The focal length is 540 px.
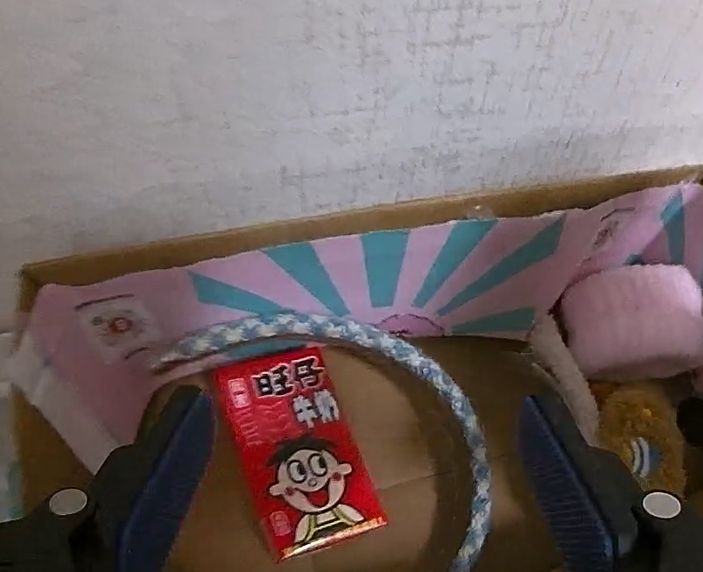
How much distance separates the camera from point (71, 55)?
143 mm

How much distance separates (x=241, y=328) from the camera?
0.217 m

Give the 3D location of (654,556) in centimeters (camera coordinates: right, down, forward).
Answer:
(4.6, 4.1, 6.5)

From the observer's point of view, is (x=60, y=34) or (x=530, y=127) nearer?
(x=60, y=34)

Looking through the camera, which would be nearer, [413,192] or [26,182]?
[26,182]

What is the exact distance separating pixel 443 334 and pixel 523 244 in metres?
0.064

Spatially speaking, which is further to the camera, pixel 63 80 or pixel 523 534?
pixel 523 534

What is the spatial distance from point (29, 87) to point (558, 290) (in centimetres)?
23.7

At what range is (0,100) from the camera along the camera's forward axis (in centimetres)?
14.5

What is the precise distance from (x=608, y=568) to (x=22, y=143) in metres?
0.205

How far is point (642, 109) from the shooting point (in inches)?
8.20

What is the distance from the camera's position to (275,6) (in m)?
0.154

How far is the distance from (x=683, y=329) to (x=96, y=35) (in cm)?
26.5

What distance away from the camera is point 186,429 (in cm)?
10.0

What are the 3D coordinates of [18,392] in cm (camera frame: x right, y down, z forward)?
(-11.2, 3.5, 15.3)

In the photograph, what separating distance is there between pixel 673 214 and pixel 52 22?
0.256 m

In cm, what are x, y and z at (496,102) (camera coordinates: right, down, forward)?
(6.0, -7.6, 20.7)

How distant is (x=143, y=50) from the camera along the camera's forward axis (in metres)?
0.151

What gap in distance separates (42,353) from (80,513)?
0.116 meters

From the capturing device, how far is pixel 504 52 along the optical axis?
7.48 inches

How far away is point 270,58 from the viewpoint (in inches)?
6.68
